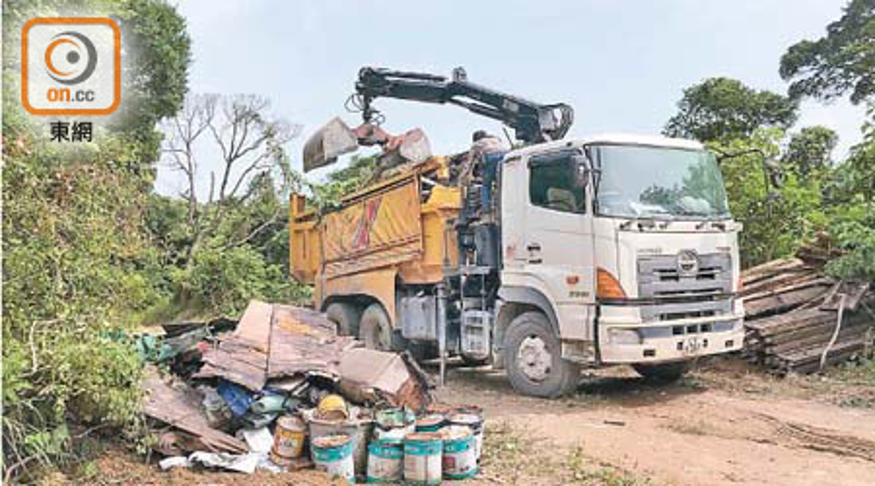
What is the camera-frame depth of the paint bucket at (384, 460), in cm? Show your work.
Opposite edges: (384, 439), (384, 482)
Physical span across the line of sight ≈ 28.4 cm
Span in pixels = 482 - 439 = 43 px
Focal length ≈ 730 px
Depth = focal length · physical span / span in pixels = 730 · 28.4 / 43 = 482.1 cm
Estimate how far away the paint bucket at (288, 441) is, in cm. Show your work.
Opposite edges: (289, 414), (289, 461)
Physical span across the line of sight ≈ 31.9 cm
Span in pixels = 461 - 414 = 47 px
Depth = focal length · physical span / span in pixels = 730 · 31.9 / 47 = 495.5 cm
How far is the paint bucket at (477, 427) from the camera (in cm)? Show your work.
Opposite edges: (449, 413), (481, 454)
Physical span across the line of sight ≈ 37.4 cm
Span in pixels = √((481 - 449)² + (454 - 413)²) = 52 px
Depth = focal length · physical span / span in pixels = 730 · 37.4 / 52 = 525.0 cm
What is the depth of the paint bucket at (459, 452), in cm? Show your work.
Opposite edges: (459, 425), (460, 479)
Physical span across the line of sight ≈ 35.6 cm
Span in pixels = √((460 - 459)² + (479 - 425)²) = 54 px
Depth = focal length · physical span / span in pixels = 730 · 35.6 / 54 = 481.3 cm
